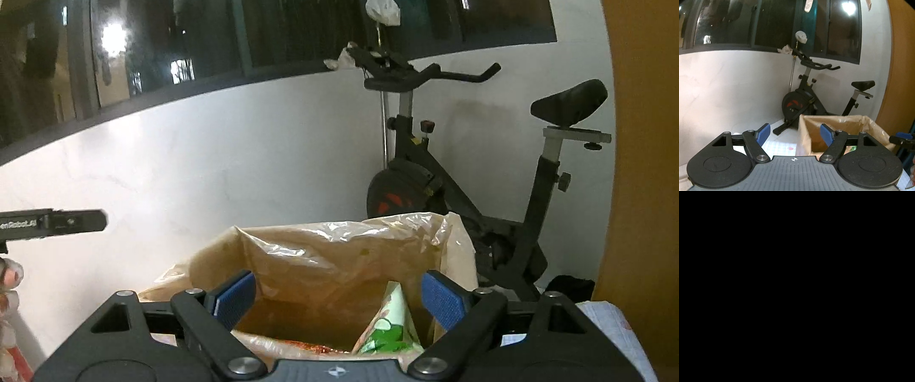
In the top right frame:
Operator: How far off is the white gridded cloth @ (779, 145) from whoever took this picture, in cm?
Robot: 50.2 cm from the camera.
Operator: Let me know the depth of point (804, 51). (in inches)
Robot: Estimated at 61.1 in.
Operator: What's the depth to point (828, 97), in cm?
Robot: That's 137.5 cm.
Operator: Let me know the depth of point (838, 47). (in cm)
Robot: I'd say 124.5 cm.
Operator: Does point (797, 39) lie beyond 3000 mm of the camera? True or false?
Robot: False.
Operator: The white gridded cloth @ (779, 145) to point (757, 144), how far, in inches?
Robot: About 18.6 in apart.
